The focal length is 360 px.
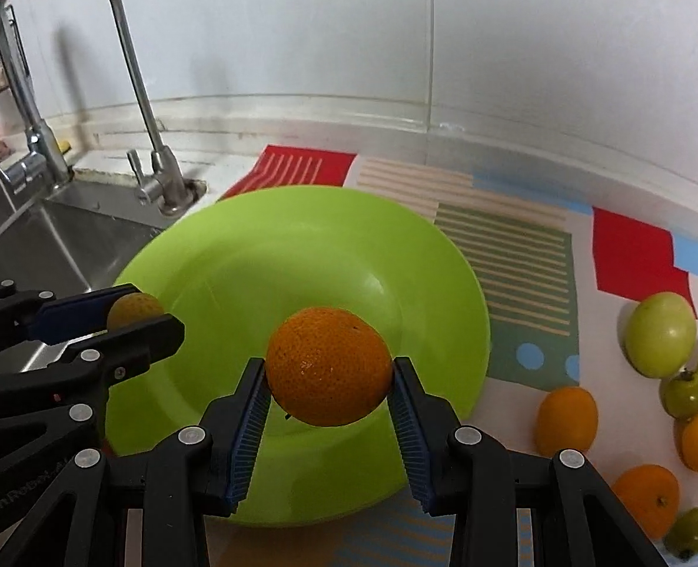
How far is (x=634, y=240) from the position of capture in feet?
0.727

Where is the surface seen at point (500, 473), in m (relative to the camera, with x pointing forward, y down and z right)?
(0.062, 0.039, 0.031)

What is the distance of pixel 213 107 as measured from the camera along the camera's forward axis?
12.99 inches

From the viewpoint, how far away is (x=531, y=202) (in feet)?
0.832

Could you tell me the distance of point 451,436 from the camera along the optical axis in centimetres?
7.5

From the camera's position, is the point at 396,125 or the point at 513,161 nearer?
the point at 513,161

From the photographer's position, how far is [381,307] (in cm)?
19.9

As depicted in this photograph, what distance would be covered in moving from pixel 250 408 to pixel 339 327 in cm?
3.4

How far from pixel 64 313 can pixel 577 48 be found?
13.65 inches

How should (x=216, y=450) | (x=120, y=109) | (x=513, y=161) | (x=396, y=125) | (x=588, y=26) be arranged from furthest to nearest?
1. (x=120, y=109)
2. (x=396, y=125)
3. (x=513, y=161)
4. (x=588, y=26)
5. (x=216, y=450)

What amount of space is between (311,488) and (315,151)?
0.268 meters

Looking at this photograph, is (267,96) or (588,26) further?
(267,96)

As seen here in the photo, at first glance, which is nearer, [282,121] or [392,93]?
[392,93]

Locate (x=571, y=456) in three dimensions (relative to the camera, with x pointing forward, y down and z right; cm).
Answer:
(6.5, 4.0, 5.1)

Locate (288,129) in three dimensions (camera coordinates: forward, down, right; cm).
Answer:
(31.2, -14.2, -5.5)

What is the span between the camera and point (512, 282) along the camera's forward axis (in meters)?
0.212

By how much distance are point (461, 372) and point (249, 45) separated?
1.037ft

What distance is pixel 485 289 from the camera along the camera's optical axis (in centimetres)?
21.1

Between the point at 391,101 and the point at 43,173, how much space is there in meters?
0.472

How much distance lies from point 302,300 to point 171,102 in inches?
12.35

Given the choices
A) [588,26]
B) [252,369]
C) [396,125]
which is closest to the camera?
[252,369]

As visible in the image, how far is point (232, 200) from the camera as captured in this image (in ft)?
0.821

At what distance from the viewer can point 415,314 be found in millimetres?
190
